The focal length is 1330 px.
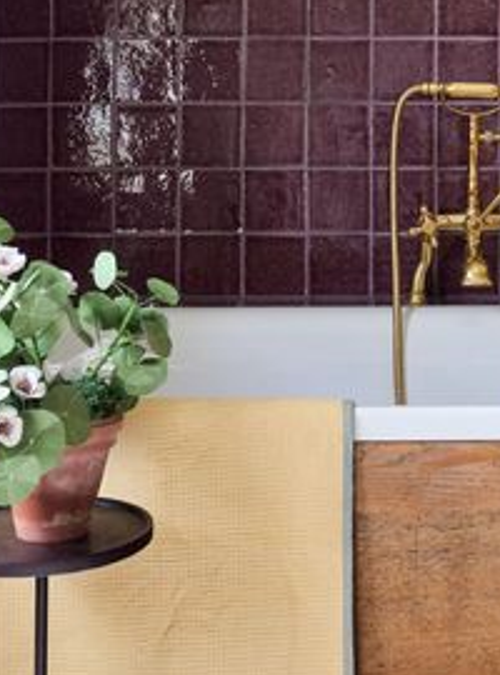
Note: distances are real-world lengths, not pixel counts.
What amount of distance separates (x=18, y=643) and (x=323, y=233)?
1215 mm

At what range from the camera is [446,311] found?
2514 mm

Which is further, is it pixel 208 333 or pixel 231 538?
pixel 208 333

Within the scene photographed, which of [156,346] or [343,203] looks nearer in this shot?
[156,346]

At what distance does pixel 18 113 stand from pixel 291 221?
1.90ft

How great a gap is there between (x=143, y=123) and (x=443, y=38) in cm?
62

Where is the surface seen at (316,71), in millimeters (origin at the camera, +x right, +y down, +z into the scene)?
(129, -524, 2591)

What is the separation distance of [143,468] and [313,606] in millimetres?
256

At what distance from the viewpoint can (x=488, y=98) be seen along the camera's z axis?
2554mm

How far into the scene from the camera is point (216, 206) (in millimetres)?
2640

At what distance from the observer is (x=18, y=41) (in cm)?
264

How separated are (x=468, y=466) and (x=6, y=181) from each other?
1403 mm

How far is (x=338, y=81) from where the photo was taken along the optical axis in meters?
2.59

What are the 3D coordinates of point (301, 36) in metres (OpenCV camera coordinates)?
(0.10, -0.59, 2.59)

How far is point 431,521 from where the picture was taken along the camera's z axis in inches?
62.5

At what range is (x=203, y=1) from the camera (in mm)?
2595

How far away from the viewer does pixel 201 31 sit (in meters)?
2.60

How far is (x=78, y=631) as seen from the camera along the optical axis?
162cm

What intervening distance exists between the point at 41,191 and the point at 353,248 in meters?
0.63

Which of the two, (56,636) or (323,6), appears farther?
(323,6)

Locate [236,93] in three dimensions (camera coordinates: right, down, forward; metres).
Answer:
(-0.03, -0.48, 2.61)
